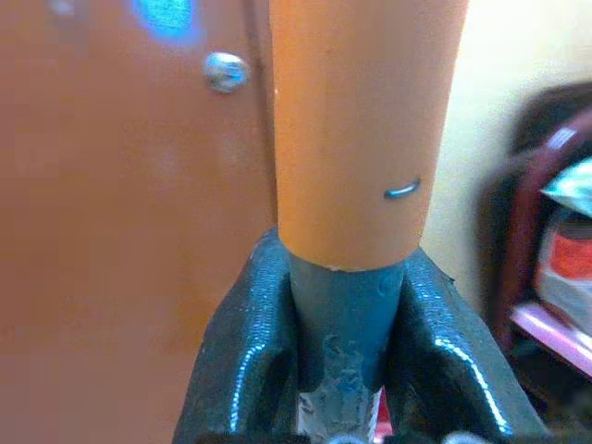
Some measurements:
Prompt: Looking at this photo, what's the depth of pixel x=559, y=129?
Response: around 0.789 m

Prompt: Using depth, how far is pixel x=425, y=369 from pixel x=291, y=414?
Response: around 0.027 m

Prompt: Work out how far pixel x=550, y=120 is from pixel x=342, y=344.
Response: around 0.985 m

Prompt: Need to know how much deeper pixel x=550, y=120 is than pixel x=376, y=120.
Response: around 0.797 m

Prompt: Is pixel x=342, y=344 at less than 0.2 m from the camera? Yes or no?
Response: yes

